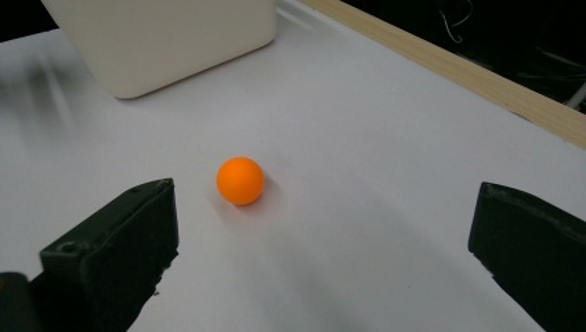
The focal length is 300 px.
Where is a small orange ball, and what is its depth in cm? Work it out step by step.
Pixel: (241, 176)
Edges: (240, 157), (240, 204)
Size in pixels = 204 - 157 = 47 px
Real size ≈ 3.8 cm
Distance = focal length * real size / size in pixels = 300 * 3.8 / 47 = 24.3 cm
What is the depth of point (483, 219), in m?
0.078
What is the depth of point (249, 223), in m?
0.248
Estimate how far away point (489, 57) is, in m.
1.436
